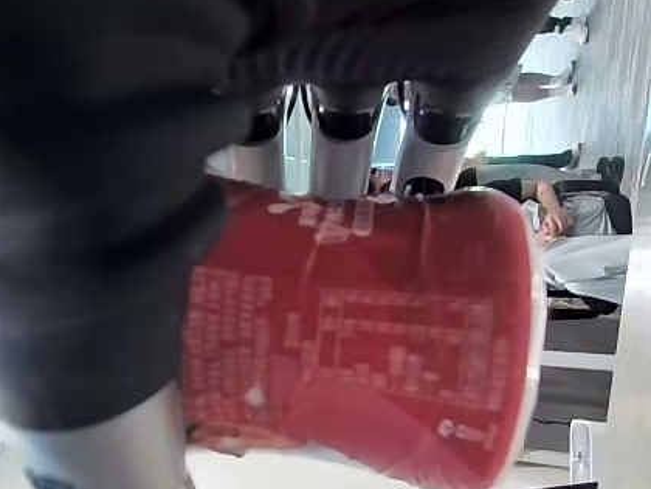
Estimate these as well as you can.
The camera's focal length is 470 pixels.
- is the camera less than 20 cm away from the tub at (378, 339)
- yes
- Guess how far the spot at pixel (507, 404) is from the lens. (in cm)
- approx. 8.7 cm
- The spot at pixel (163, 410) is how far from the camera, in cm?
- approx. 6.9 cm
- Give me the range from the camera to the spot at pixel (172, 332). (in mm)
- approx. 65 mm
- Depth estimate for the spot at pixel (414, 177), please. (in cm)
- approx. 14.0 cm
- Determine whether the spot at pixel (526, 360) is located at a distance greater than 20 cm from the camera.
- no
